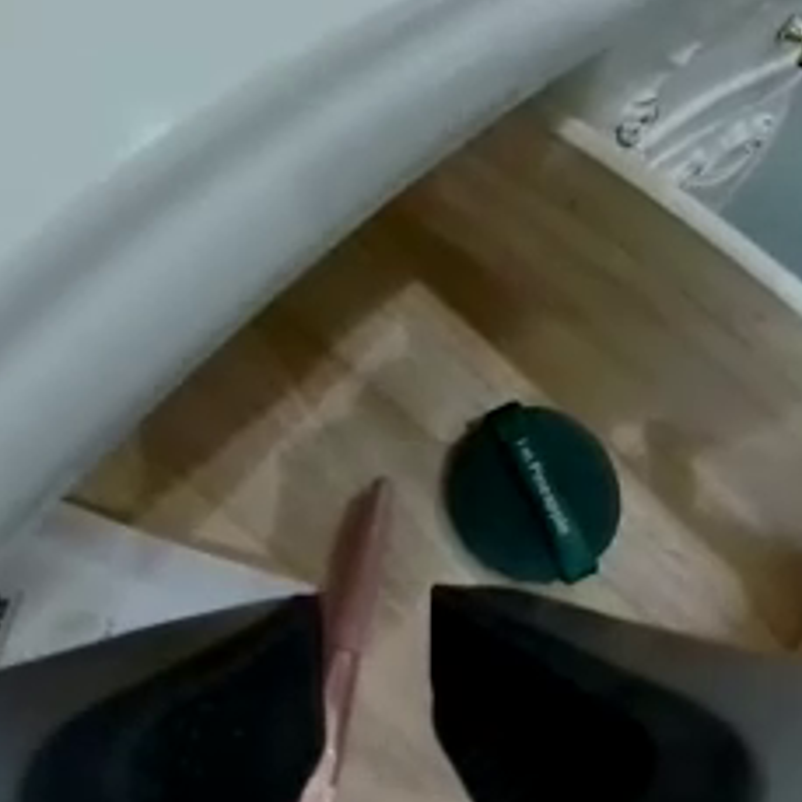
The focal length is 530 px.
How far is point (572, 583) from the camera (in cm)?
14.0
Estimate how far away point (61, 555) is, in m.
0.15
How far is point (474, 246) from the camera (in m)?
0.19
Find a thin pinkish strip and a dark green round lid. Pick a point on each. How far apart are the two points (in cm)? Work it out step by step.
Thin pinkish strip: at (344, 639), depth ≈ 14.2 cm
Dark green round lid: at (530, 488), depth ≈ 14.9 cm
Gap across the image ≈ 7.0 cm
Depth gap = 14.9 − 14.2 = 0.7 cm
Total distance = √(gap across the image² + depth gap²) = √(7.0² + 0.7²) = 7.0 cm
